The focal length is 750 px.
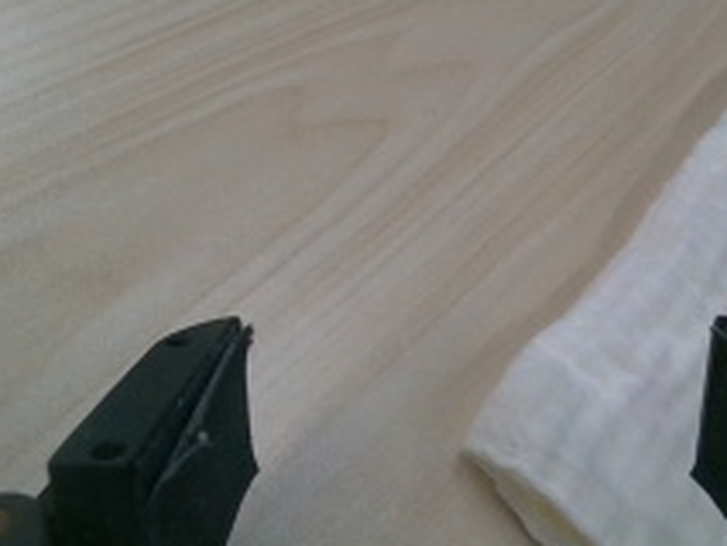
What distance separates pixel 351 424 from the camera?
0.471 feet

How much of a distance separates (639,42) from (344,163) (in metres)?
0.13

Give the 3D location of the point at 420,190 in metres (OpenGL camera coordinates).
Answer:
(0.014, 0.020, -0.184)

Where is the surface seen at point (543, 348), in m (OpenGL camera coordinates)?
(0.039, -0.016, -0.159)

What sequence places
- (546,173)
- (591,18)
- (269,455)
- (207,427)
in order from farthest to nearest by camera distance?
1. (591,18)
2. (546,173)
3. (269,455)
4. (207,427)

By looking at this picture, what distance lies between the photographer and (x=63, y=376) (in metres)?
0.14

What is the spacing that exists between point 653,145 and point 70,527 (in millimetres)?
195

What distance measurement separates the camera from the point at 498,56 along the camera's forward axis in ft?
0.73

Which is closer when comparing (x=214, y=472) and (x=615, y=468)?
(x=214, y=472)

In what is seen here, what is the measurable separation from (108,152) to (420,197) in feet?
0.24

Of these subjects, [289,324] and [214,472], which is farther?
[289,324]

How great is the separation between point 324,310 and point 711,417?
8.5 cm

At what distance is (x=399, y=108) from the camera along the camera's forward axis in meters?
0.20

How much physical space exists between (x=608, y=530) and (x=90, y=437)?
0.10m

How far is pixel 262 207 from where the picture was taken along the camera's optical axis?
0.17m

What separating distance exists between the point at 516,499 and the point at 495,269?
0.06 meters

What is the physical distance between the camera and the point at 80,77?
182 millimetres

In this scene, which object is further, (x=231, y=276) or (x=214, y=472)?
(x=231, y=276)

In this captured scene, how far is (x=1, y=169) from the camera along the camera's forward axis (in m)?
0.16

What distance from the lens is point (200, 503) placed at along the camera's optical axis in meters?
0.08

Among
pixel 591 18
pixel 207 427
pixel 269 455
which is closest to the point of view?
pixel 207 427

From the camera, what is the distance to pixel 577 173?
201mm

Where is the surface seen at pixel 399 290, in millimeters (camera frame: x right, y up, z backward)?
(8, -4, -165)
